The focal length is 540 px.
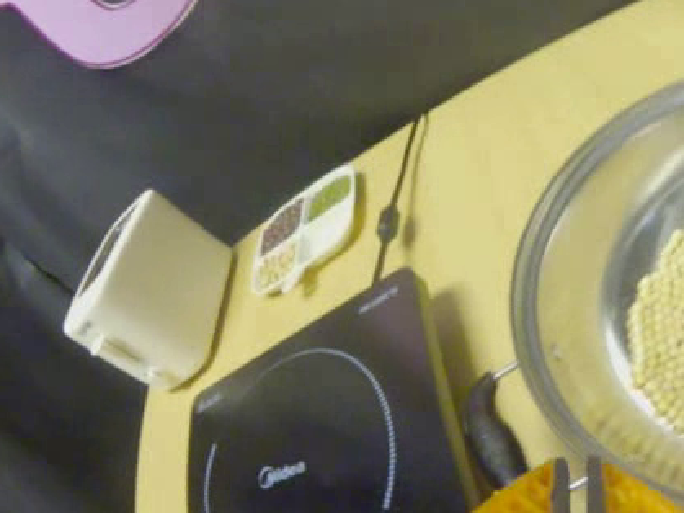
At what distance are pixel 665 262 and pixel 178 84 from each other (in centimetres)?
56.4

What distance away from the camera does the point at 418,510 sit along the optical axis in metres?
0.23

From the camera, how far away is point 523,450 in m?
0.27

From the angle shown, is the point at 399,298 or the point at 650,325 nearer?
the point at 650,325

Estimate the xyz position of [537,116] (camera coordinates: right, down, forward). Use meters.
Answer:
(0.184, -0.158, 0.472)

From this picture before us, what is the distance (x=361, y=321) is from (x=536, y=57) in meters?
0.42

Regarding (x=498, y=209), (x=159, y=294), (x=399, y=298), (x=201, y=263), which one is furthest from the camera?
(x=201, y=263)

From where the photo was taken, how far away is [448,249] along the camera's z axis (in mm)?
437

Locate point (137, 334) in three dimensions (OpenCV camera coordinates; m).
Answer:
(-0.238, 0.092, 0.556)

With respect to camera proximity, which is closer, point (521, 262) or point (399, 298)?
point (521, 262)

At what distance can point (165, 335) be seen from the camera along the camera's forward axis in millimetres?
574

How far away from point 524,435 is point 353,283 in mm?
259

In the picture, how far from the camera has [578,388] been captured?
0.23 metres

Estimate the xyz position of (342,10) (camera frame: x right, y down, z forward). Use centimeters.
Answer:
(-2.5, -30.7, 54.2)

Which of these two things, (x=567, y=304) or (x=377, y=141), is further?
(x=377, y=141)

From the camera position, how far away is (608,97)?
1.365 ft

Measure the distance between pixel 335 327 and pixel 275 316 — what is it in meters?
0.20

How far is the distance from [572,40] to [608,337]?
1.492ft

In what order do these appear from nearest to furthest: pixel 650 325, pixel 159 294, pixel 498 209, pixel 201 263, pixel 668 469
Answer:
pixel 668 469
pixel 650 325
pixel 498 209
pixel 159 294
pixel 201 263

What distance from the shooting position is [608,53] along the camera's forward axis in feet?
1.52

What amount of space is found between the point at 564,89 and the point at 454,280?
0.26m

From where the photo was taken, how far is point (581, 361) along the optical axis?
0.24 metres

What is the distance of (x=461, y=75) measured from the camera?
593mm
